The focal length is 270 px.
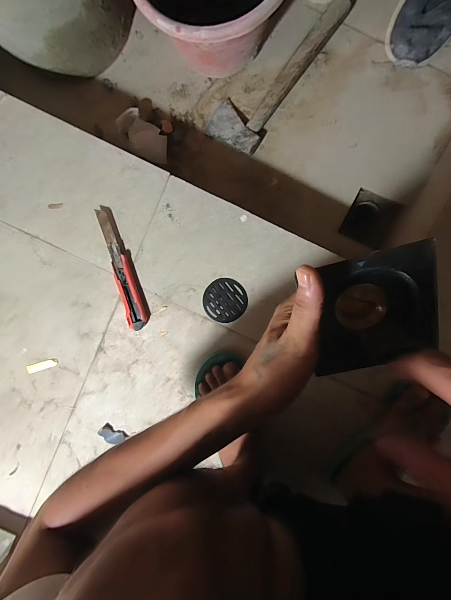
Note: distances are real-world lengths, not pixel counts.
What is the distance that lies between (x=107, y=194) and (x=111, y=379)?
337 millimetres

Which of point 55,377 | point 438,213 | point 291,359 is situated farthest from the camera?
point 55,377

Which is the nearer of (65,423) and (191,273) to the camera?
(191,273)

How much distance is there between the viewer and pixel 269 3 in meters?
0.382

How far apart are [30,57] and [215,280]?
52.7 centimetres

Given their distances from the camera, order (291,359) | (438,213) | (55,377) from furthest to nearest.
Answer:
1. (55,377)
2. (438,213)
3. (291,359)

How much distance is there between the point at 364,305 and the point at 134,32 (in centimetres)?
69.1

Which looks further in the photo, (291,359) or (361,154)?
(361,154)

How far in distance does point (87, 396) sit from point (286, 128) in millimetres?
661

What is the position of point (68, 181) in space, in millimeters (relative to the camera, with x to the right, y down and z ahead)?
(-268, -201, 464)

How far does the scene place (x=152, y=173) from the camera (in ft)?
1.495

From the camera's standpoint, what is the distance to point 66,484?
26.5 centimetres

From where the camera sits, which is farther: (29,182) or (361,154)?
(361,154)

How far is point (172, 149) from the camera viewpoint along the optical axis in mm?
558

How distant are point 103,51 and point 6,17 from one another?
0.504ft

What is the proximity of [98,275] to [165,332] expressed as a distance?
0.156m

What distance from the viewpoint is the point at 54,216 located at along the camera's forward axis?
47.4 centimetres

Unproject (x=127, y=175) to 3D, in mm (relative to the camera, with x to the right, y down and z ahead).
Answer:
(-165, -211, 461)

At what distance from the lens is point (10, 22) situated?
1.368ft

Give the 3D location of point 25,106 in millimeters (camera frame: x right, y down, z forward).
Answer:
(-329, -319, 450)

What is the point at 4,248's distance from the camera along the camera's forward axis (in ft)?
1.625

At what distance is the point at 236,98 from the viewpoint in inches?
21.55

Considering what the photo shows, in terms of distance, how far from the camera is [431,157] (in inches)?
20.90
